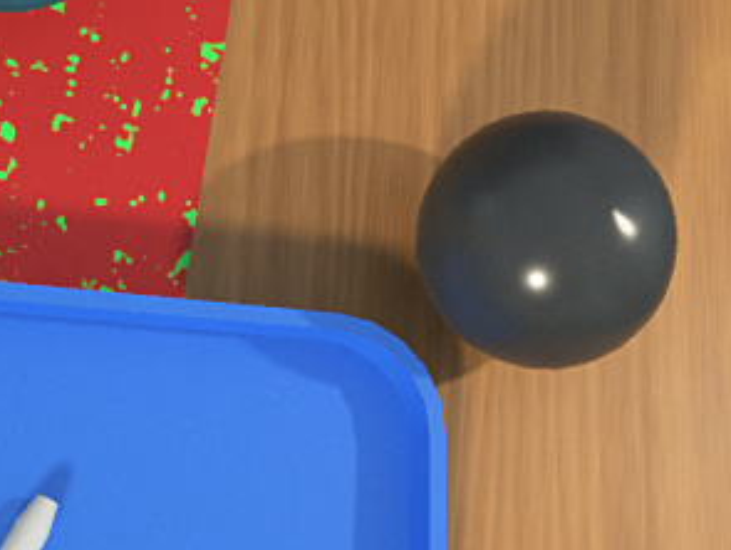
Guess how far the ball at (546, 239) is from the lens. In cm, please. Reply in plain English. Measured from the camera, the ball at (546, 239) is 32.3 cm away.
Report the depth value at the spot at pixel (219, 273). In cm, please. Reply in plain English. The depth of the spot at pixel (219, 273) is 36.1 cm.
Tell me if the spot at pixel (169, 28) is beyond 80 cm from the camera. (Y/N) N
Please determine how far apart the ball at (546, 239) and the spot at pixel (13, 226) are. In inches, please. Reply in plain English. A string stretched from the ball at (546, 239) to the spot at pixel (13, 226) would measure 5.2 in.
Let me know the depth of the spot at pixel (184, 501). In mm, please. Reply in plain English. Measured from the camera, the spot at pixel (184, 501) is 341 mm away.
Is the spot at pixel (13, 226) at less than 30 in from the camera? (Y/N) Y
